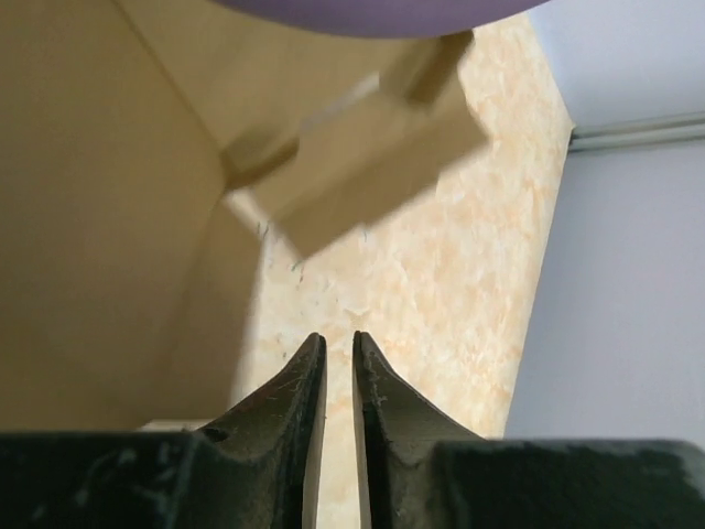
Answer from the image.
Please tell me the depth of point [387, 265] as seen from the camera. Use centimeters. The camera is 35.2 centimeters from point [387, 265].
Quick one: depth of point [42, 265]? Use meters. Around 0.158 meters.
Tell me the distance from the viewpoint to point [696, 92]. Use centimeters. I'd estimate 56.3 centimeters.
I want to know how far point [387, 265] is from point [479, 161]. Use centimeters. approx 16.9 centimeters
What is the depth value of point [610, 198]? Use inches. The depth is 25.0 inches.
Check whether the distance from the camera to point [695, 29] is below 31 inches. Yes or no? Yes
